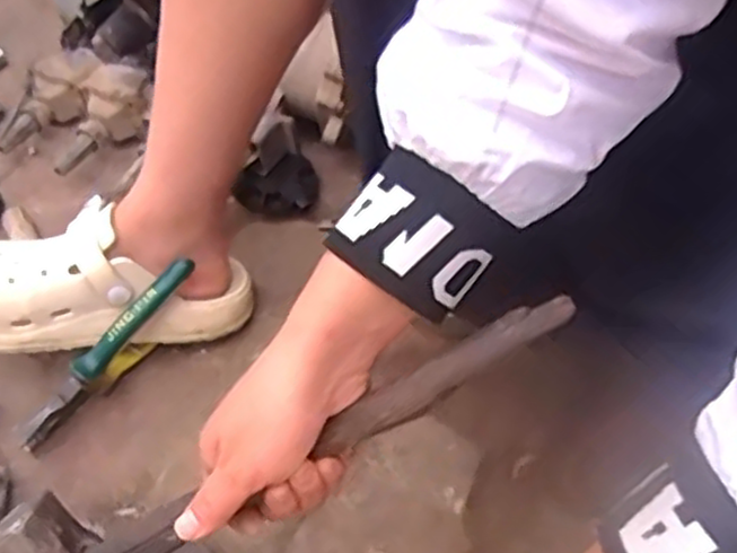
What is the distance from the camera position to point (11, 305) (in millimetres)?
589

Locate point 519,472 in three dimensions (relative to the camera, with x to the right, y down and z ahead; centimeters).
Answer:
(11.4, 14.8, 63.5)

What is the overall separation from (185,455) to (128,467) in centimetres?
4.4

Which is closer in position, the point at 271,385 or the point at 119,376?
the point at 271,385

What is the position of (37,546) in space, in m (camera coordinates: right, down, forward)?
(-0.180, 0.147, 0.435)

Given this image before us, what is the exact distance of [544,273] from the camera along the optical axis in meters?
0.448

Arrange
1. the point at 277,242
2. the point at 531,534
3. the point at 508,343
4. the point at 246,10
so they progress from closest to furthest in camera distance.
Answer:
the point at 508,343, the point at 246,10, the point at 531,534, the point at 277,242

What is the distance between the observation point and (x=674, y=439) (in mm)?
628

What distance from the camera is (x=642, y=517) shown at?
0.354 m

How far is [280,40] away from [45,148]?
43.4cm

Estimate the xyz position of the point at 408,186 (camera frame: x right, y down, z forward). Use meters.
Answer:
(0.018, -0.042, 0.382)

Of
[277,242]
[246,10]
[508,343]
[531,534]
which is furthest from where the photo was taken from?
[277,242]

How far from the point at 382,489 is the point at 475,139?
0.349m

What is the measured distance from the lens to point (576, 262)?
0.448 metres

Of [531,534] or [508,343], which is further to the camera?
[531,534]

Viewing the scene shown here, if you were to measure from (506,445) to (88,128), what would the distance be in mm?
495

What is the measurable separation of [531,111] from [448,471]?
0.351 metres

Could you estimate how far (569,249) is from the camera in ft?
1.468

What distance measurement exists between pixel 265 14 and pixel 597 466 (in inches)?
16.13

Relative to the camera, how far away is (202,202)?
1.971 ft

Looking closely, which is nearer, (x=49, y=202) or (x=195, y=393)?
(x=195, y=393)

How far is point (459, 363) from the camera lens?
387 millimetres

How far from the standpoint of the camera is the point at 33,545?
43.4cm
